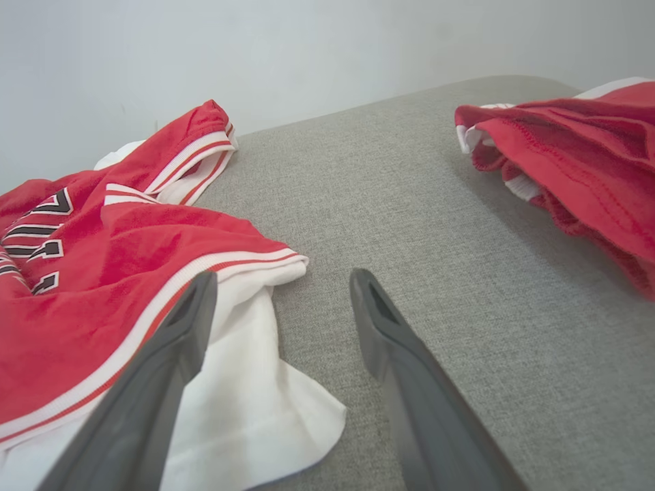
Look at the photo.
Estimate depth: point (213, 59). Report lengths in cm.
Around 46.8 centimeters

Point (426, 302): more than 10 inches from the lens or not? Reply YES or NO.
NO

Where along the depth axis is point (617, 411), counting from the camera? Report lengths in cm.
Around 11.5 centimeters

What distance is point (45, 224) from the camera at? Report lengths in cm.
Around 22.6 centimeters

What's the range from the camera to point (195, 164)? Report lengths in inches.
Around 10.3 inches

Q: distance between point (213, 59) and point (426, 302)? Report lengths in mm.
Around 469 millimeters

